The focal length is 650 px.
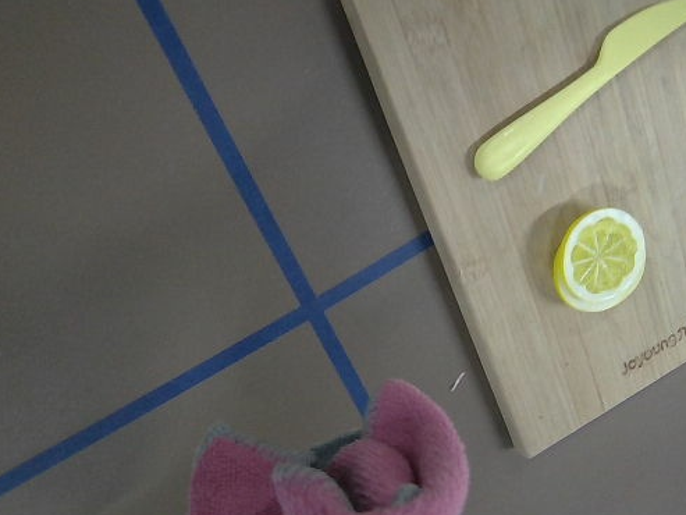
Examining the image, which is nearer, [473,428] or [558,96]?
[558,96]

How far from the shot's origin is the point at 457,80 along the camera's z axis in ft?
1.142

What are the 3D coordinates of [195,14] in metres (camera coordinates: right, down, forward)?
(-0.071, -0.117, 0.314)

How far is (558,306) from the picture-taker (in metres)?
0.403

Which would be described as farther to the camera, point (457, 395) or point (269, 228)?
point (457, 395)

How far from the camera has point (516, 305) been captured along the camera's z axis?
0.393 m

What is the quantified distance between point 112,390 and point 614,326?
311 mm

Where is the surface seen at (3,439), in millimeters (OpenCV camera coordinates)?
(-173, 93, 329)

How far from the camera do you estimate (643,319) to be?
428mm

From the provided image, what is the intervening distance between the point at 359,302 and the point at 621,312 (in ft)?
0.583

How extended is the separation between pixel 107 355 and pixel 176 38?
16.4 cm

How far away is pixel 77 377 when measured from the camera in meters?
0.334

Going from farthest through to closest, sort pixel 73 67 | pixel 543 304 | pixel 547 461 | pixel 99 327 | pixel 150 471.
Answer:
pixel 547 461 → pixel 543 304 → pixel 150 471 → pixel 99 327 → pixel 73 67

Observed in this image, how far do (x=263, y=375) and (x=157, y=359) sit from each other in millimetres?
59

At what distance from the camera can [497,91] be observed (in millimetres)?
357

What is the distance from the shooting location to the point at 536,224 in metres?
0.384

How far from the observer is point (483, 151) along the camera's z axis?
1.169 ft

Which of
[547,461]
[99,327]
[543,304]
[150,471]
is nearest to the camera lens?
[99,327]

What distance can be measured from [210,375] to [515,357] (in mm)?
186

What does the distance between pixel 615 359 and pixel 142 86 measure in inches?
13.22

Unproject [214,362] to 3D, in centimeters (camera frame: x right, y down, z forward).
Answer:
(-7.1, 5.8, 35.6)

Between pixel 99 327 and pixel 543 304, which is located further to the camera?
pixel 543 304

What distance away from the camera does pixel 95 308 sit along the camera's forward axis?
0.329 meters
